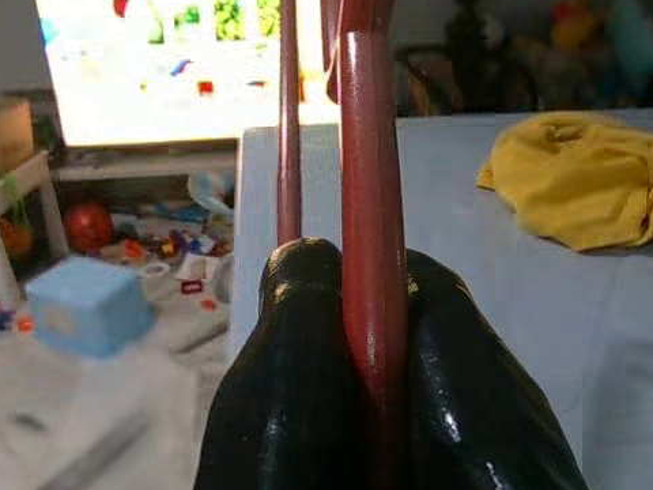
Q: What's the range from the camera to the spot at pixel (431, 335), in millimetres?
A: Around 64 millimetres
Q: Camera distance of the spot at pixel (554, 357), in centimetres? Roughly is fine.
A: Around 32 centimetres
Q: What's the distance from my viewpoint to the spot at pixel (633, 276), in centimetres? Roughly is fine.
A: Around 41 centimetres
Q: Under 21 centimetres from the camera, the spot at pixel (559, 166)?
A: Nope
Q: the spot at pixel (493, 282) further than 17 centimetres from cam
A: Yep
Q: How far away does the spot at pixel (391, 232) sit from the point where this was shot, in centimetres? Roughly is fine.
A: Around 7 centimetres
